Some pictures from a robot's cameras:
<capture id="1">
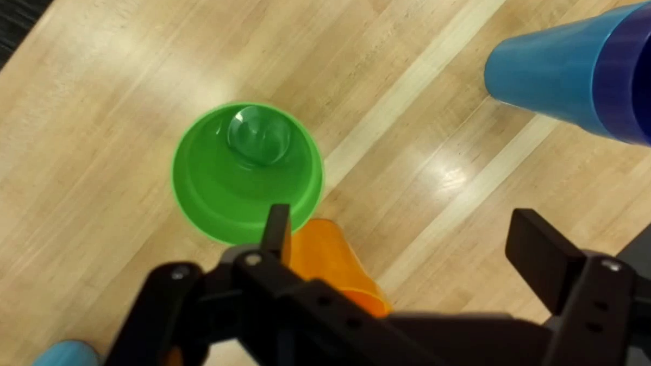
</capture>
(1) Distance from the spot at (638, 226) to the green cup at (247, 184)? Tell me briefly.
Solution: Straight line: 0.442m.
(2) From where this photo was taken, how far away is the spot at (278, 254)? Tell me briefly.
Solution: Maybe 0.123m.
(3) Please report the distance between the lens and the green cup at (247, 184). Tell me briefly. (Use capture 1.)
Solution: Roughly 0.328m.
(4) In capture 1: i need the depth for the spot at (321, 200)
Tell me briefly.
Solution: Roughly 0.400m from the viewpoint.
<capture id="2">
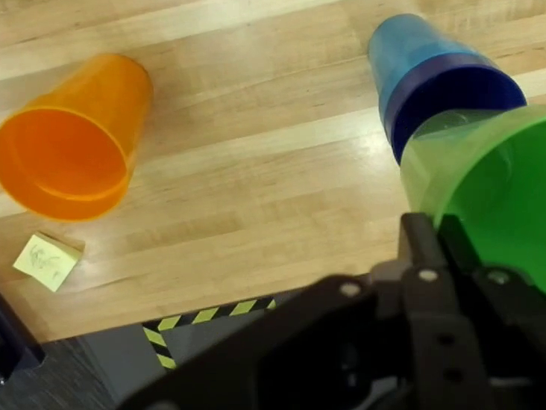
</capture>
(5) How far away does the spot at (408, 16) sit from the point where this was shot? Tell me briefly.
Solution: Estimated at 0.461m.
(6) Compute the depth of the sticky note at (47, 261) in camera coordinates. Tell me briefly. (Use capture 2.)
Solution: Maybe 0.598m.
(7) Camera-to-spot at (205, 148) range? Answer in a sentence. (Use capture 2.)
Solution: I'd estimate 0.544m.
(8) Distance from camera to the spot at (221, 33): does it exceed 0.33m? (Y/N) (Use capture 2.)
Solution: Y.
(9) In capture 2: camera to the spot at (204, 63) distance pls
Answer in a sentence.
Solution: The camera is 0.499m from the spot at (204, 63).
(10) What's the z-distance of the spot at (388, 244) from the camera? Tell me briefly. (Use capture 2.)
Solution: About 0.603m.
